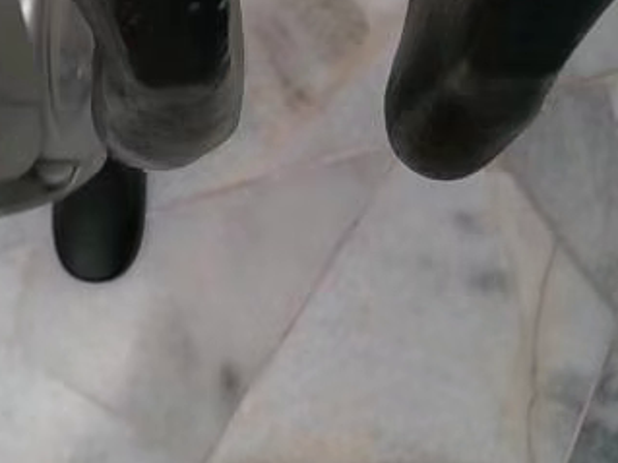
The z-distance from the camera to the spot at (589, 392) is 648 millimeters.
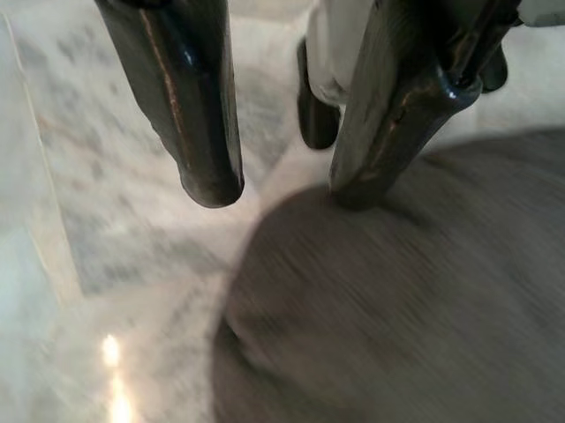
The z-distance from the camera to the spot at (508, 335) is 98 millimeters.
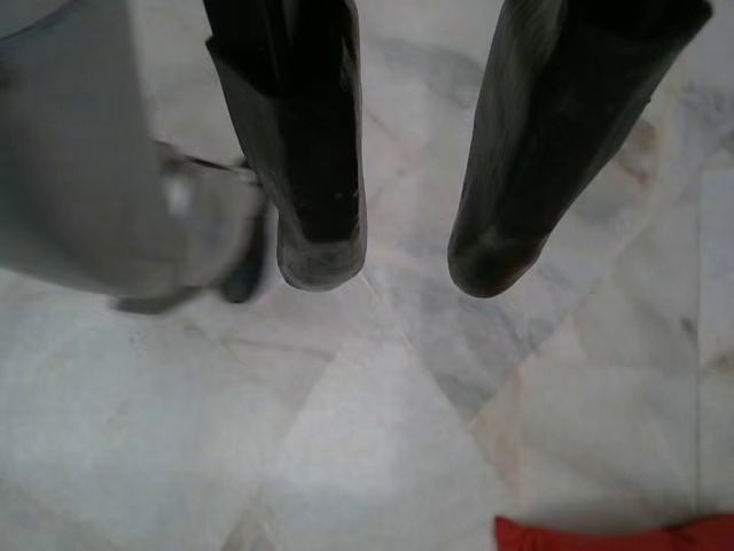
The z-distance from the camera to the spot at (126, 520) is 557 millimeters.
